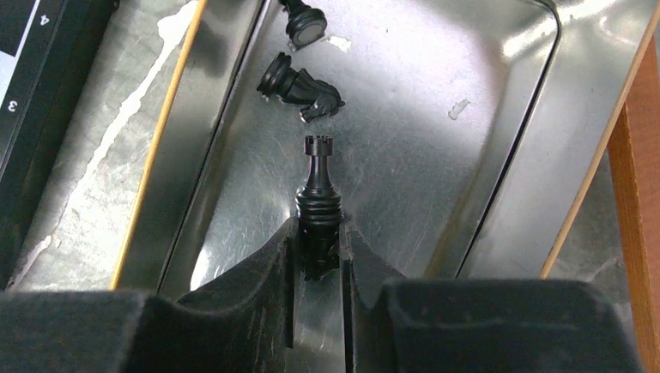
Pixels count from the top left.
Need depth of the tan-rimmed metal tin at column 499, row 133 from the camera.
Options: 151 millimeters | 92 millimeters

151 millimeters

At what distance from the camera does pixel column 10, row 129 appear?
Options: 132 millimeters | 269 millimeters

132 millimeters

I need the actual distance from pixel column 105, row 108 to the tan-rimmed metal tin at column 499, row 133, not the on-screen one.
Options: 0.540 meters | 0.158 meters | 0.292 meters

0.158 meters

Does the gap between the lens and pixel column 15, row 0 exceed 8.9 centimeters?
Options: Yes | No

Yes

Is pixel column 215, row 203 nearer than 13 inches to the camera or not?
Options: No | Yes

Yes

